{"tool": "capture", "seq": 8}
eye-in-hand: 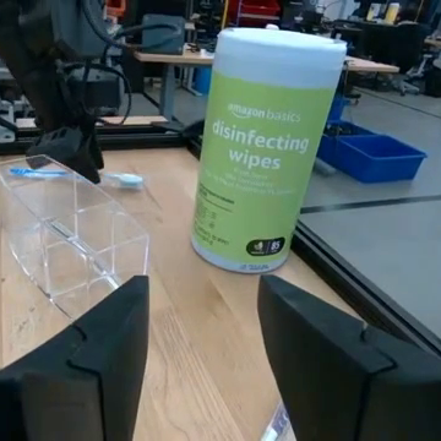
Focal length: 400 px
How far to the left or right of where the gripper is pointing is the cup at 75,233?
Left by 10.8 centimeters
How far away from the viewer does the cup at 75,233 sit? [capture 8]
42.5 centimeters
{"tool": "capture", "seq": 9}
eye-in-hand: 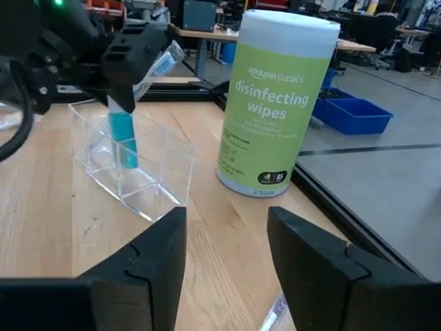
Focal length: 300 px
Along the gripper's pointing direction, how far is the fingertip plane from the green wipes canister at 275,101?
22.8 centimeters
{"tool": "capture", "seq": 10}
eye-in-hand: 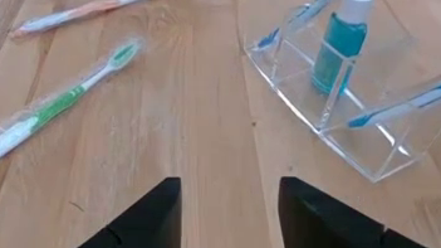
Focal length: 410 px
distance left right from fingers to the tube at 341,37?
Right by 10.5 centimeters
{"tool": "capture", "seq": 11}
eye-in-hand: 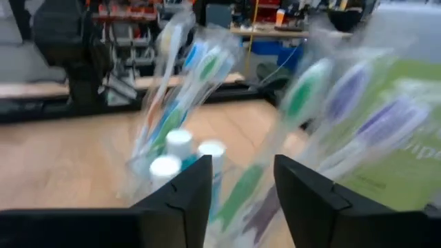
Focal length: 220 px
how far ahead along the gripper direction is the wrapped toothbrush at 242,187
2.4 centimeters
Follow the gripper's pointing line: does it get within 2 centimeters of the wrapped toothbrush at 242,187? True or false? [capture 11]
False
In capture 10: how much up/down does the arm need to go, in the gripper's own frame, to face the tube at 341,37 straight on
Up by 0.7 centimeters
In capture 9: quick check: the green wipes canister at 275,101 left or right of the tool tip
Right
